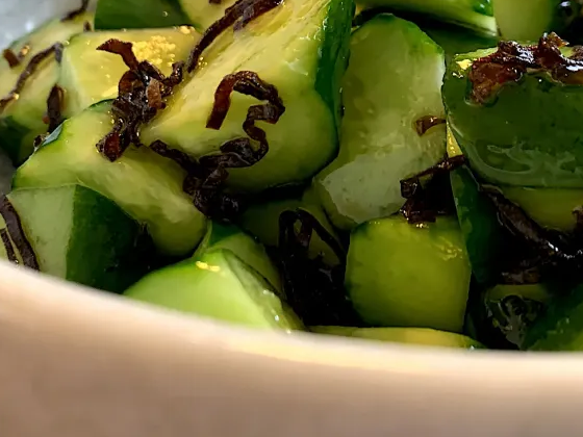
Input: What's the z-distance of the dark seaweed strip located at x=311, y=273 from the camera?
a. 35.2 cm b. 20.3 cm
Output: b
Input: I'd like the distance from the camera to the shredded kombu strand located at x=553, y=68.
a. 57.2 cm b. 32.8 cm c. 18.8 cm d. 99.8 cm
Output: c
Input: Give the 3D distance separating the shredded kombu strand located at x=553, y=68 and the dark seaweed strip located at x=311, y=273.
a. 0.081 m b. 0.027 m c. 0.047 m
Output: c
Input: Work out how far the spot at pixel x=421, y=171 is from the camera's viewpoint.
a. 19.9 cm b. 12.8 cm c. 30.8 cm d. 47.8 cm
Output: a
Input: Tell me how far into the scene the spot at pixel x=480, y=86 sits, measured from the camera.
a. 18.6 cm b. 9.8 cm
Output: a
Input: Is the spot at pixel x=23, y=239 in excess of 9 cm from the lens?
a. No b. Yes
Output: b
